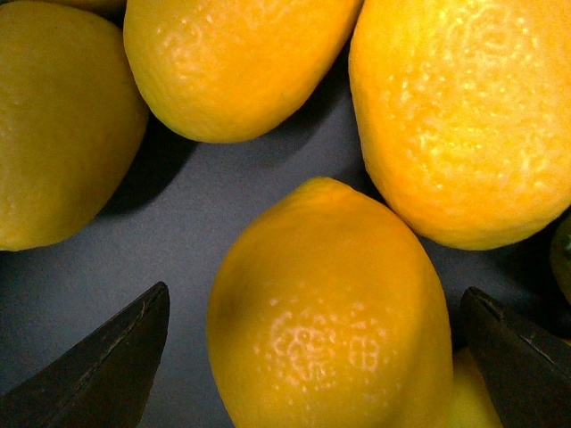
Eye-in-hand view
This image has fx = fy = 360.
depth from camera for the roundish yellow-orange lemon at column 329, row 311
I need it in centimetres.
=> 7.1 centimetres
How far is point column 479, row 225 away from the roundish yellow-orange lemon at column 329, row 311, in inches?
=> 1.6 inches
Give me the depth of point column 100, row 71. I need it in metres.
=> 0.096 metres
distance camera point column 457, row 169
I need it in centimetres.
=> 7.6 centimetres
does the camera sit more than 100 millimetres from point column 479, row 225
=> no
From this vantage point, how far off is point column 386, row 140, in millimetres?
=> 83 millimetres
